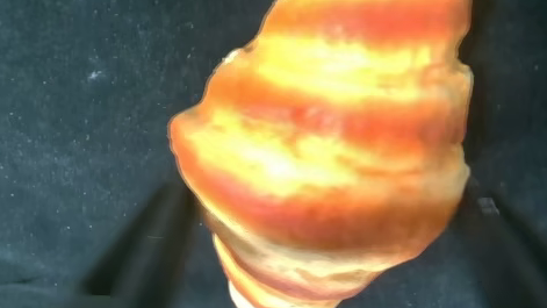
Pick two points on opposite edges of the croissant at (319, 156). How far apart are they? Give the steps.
True size ≈ 7.4 cm
Opposite edges: (175, 156), (463, 156)
Size in pixels = 463 − 175 = 288 px
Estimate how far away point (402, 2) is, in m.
0.08
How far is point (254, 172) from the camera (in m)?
0.09
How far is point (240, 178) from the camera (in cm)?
8.7
